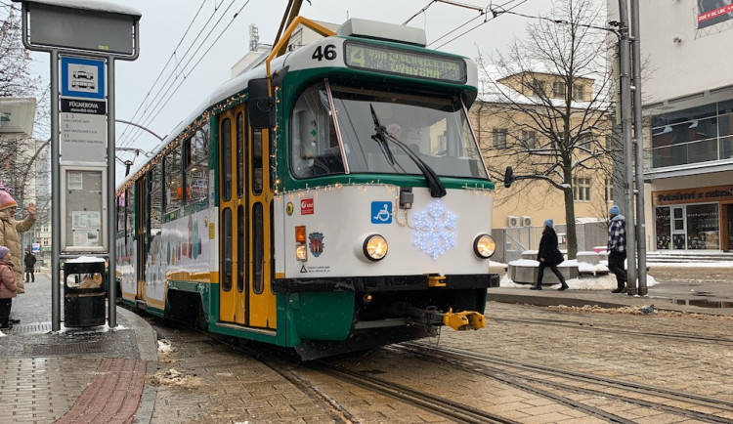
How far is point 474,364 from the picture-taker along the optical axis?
7.21m

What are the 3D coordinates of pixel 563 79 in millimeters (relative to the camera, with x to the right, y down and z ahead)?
(6148, -4134, 21828)

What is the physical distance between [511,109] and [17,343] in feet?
59.3

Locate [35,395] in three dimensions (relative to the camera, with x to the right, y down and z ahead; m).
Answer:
(-2.64, 1.46, 5.57)

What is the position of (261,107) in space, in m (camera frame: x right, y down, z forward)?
(-1.01, -1.00, 6.75)

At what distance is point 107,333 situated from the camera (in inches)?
354

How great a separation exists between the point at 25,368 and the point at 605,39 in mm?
19242

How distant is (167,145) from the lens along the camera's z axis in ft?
36.2

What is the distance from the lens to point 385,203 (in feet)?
20.9

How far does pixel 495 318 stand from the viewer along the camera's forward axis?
1187 centimetres

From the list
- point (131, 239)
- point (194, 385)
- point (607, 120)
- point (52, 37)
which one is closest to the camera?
point (194, 385)

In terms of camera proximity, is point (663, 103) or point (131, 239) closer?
point (131, 239)

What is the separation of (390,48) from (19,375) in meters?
4.62

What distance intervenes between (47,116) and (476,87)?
19.6m

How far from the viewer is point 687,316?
38.0ft

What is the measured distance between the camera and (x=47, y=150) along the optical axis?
32.0m

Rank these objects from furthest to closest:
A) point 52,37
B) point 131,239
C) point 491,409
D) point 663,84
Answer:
point 663,84 > point 131,239 > point 52,37 > point 491,409

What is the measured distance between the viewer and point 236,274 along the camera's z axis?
7801mm

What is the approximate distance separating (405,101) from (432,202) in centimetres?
115

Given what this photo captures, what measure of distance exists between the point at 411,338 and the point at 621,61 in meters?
10.7

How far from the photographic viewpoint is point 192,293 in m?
9.55

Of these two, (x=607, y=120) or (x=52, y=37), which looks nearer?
(x=52, y=37)

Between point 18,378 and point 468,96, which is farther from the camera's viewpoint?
point 468,96
